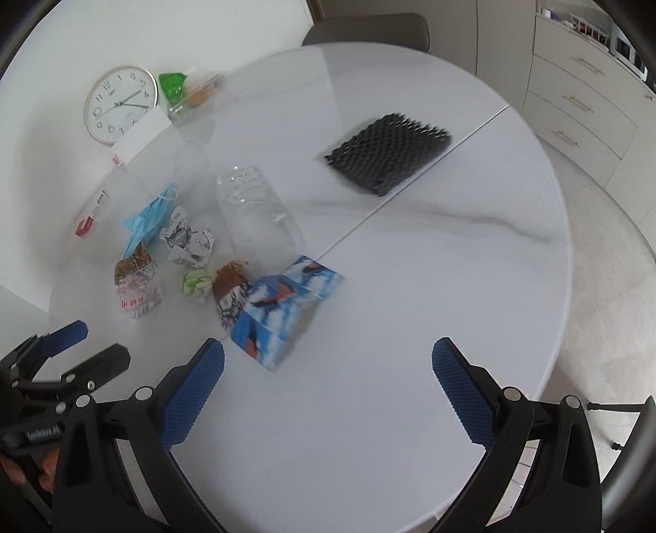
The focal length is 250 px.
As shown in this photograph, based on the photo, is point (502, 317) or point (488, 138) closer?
point (502, 317)

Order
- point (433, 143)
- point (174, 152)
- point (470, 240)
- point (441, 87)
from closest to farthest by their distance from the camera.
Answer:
1. point (470, 240)
2. point (433, 143)
3. point (441, 87)
4. point (174, 152)

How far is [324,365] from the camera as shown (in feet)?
0.634

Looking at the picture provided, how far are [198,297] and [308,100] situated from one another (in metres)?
0.375

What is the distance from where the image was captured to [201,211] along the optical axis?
0.312m

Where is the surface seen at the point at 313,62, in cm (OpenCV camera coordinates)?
(-3.7, -54.4, 49.7)

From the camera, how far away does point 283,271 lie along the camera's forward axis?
238 millimetres

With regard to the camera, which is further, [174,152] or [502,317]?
[174,152]

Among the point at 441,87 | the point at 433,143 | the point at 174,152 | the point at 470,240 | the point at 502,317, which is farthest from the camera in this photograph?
the point at 174,152

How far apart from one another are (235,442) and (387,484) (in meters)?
0.134

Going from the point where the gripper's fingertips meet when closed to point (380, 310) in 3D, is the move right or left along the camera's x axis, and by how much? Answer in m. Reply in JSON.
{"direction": "right", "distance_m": 0.042}

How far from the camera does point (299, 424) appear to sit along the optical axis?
176mm

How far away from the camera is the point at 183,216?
0.240 meters

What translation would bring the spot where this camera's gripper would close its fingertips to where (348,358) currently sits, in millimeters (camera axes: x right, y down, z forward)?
(16, 34, 62)

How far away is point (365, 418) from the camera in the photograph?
16.8cm

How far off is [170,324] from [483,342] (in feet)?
1.034

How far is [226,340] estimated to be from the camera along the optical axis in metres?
0.222

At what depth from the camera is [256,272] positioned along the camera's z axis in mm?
244

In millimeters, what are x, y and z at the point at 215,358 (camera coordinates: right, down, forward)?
(-50, 40, 101)

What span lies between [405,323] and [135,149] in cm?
82.2

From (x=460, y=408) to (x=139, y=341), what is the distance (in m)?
0.340

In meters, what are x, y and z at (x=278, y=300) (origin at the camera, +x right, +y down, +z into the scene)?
(-0.036, 0.023, 0.187)

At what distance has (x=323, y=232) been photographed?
0.248 meters

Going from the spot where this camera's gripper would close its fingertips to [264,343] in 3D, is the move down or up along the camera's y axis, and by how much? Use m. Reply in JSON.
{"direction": "down", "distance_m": 0.021}

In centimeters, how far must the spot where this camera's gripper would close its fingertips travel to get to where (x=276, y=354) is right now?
7.3

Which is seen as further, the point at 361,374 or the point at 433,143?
the point at 433,143

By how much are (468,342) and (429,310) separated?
4.3 cm
